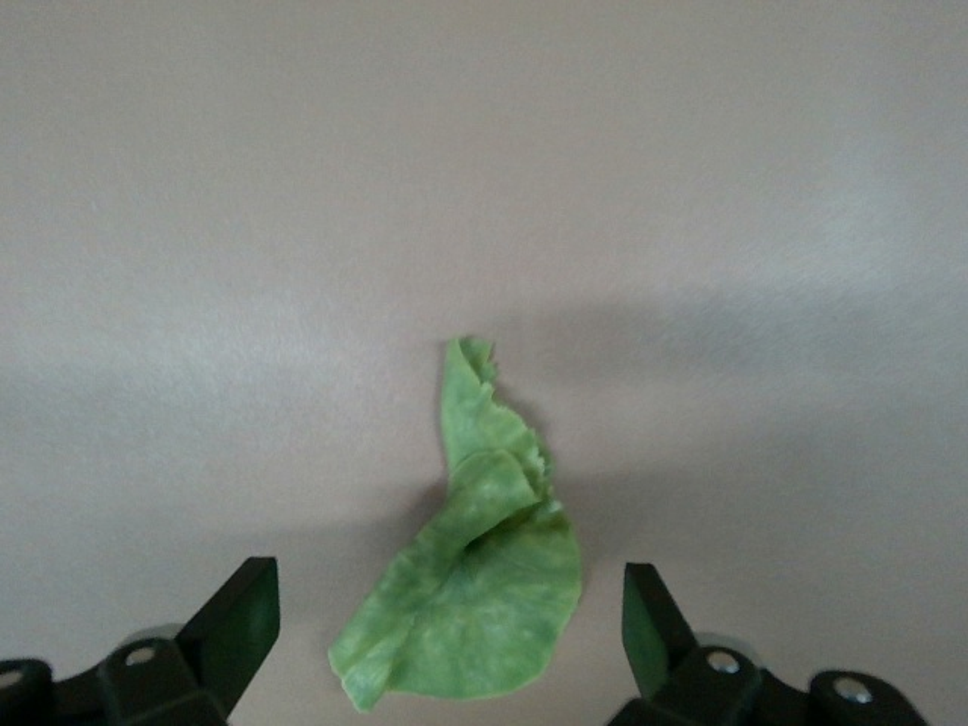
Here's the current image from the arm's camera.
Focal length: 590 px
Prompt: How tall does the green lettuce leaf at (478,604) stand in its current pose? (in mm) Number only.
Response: 21

